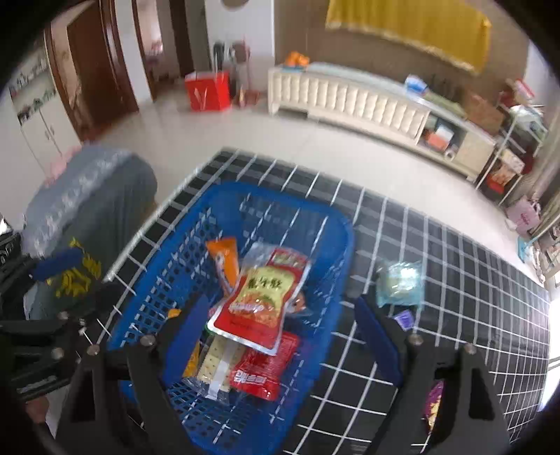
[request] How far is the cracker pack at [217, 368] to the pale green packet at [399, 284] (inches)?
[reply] 10.5 inches
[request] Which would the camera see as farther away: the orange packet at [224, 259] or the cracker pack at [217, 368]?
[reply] the orange packet
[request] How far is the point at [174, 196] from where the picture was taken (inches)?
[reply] 16.4 inches
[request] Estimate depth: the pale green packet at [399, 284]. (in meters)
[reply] 0.271 meters
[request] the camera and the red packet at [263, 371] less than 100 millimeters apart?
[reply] no
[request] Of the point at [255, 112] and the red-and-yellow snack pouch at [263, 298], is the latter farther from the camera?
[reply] no
